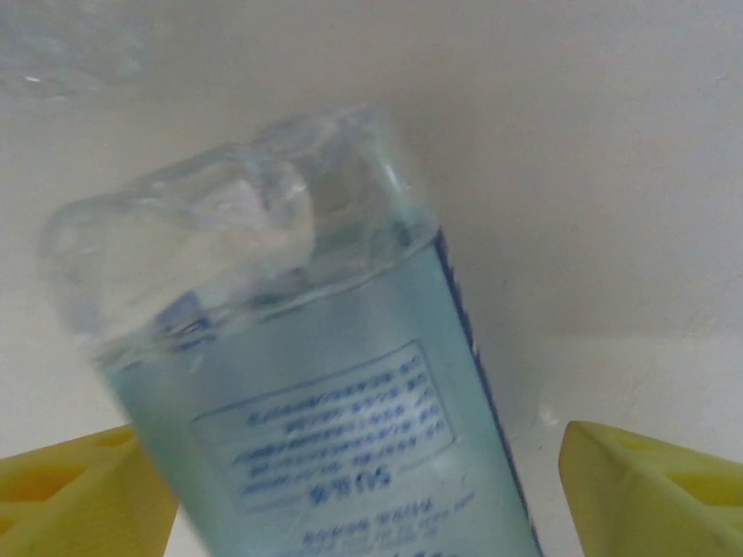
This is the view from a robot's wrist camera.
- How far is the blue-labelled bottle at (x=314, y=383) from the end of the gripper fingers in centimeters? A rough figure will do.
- approx. 4 cm
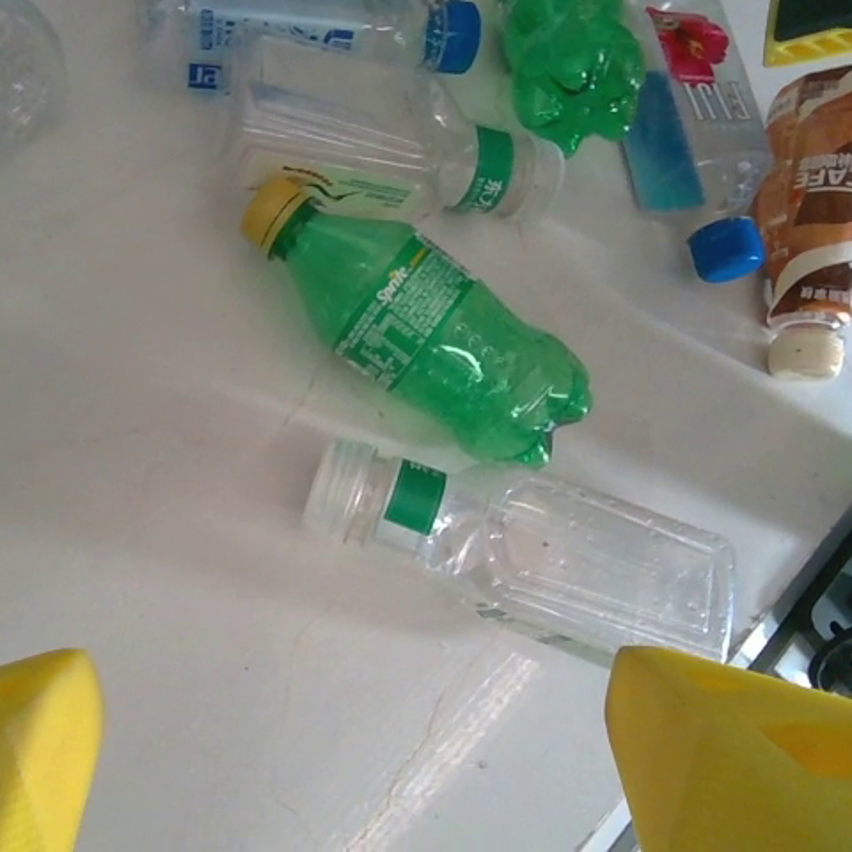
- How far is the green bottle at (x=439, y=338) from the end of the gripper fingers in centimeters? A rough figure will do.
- approx. 19 cm
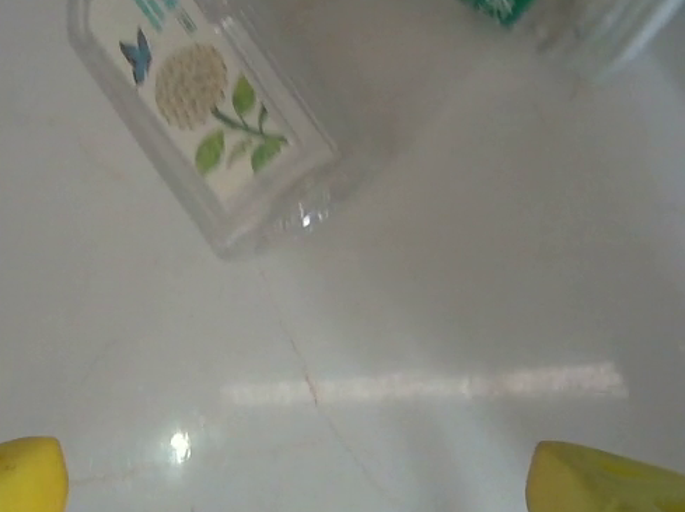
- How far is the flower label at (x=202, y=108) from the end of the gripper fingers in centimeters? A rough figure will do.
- approx. 10 cm
